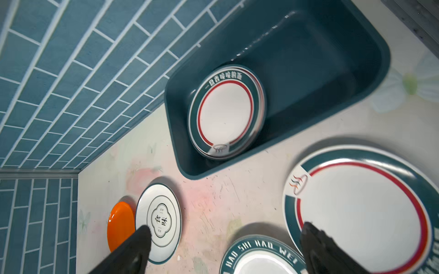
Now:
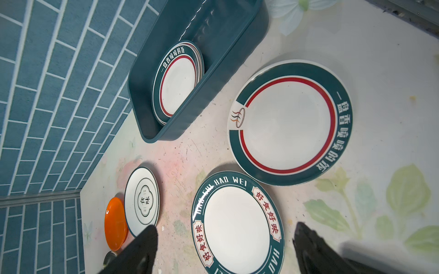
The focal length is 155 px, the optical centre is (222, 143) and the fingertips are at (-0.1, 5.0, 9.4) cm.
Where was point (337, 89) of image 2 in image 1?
[438, 212]
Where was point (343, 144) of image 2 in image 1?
out of view
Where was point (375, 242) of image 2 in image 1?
out of view
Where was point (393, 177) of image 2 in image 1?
out of view
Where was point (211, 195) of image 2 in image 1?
[247, 253]
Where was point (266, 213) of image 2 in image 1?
out of view
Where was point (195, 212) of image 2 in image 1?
[225, 263]
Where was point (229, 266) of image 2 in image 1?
out of view
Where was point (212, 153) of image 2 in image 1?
[254, 205]
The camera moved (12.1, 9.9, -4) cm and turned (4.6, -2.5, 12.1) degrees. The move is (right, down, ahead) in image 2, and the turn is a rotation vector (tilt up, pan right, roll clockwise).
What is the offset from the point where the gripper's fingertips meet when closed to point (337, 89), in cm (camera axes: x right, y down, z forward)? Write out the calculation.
Same point in image 1: (438, 212)
Lens distortion: small
With the camera's turn undone = (438, 212) rotated by (-4.6, 2.5, -12.1) degrees = (478, 180)
Disparity in x = 478 - 337 = 141 px
Pixels from centre = 478 - 222 = 256 px
Depth = (focal length * move right - pixels from centre * move ahead) / disparity = (155 * 12.1 - 256 * (-4)) / 141 = (1875.5 - (-1024)) / 141 = 2899.5 / 141 = 20.6 cm
Right of the camera ~ 15.3 cm
Down from the camera ~ -6.7 cm
From the fingertips = (right, down, depth) - fingertips = (15.3, -6.7, 20.6) - (-0.1, 5.0, 9.4) = (15.4, -11.7, 11.2) cm
Between the fingers? no
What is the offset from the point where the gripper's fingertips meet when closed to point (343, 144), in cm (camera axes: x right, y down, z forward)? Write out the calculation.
Same point in image 1: out of view, so can't triangulate
Depth ~ 19.0 cm
Right of the camera = (x - centre x) * depth / focal length = (343 - 222) * 19.0 / 155 = 14.8 cm
Down from the camera = (y - centre y) * depth / focal length = (144 - 143) * 19.0 / 155 = 0.1 cm
From the fingertips = (right, down, depth) - fingertips = (14.8, 0.1, 19.0) - (-0.1, 5.0, 9.4) = (14.9, -4.9, 9.6) cm
Between the fingers? no
